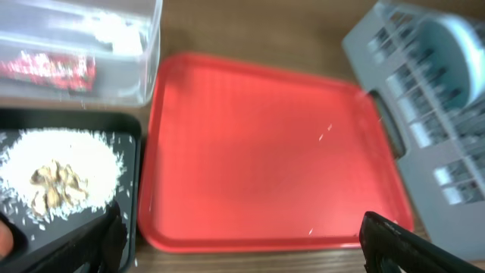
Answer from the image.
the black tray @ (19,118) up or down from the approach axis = down
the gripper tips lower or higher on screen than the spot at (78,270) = higher
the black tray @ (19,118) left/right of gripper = left
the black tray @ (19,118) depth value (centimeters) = 27.8
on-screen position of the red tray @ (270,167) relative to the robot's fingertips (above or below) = above
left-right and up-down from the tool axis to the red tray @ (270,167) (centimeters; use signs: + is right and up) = (4.0, -13.1)
